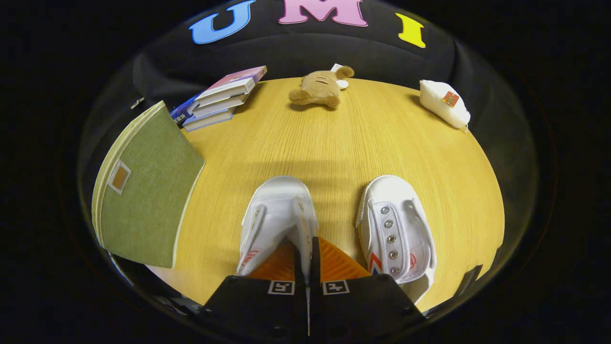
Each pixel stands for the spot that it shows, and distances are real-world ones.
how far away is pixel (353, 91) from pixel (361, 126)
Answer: 20.6 cm
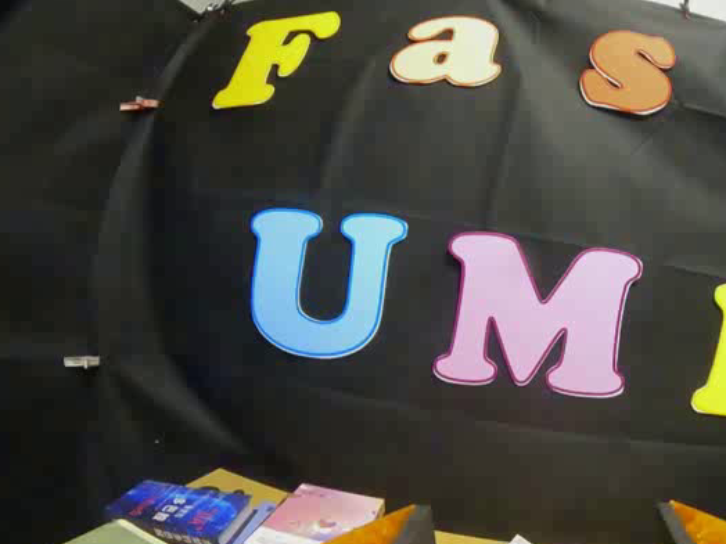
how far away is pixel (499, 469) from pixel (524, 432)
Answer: 9.9 cm
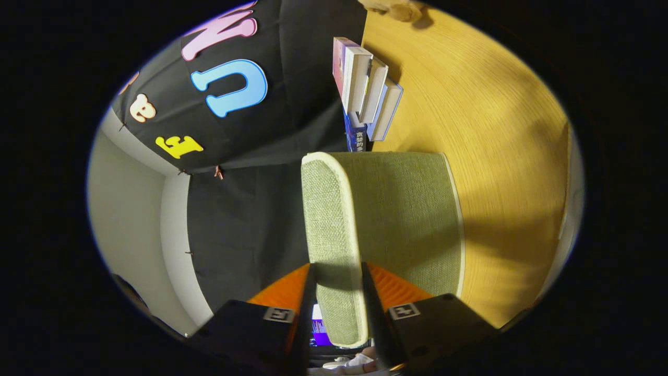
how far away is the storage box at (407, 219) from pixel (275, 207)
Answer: 88.5 cm
